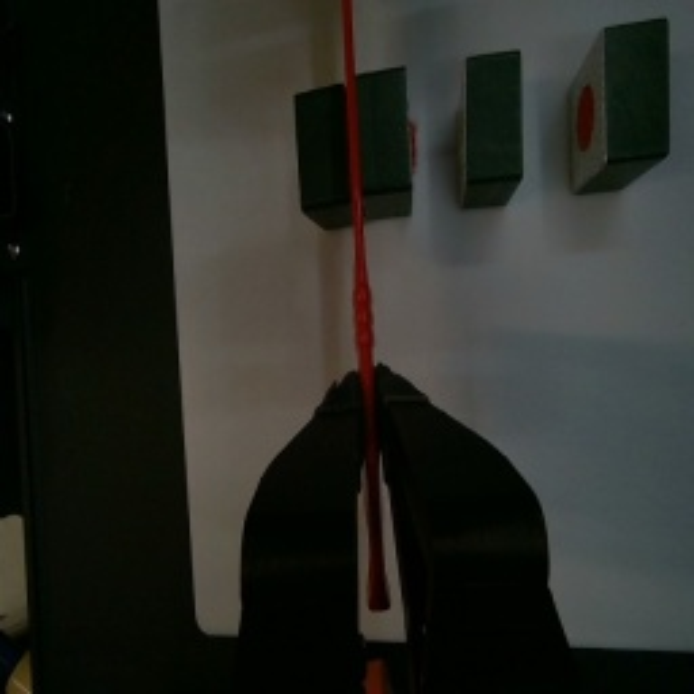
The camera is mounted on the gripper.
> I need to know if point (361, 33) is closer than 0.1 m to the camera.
No.
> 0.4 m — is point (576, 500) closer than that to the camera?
Yes.
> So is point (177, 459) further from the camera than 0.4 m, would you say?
No.
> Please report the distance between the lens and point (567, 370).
About 0.184 m.
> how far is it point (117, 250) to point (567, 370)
About 0.223 m.
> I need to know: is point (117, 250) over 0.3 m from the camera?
No.
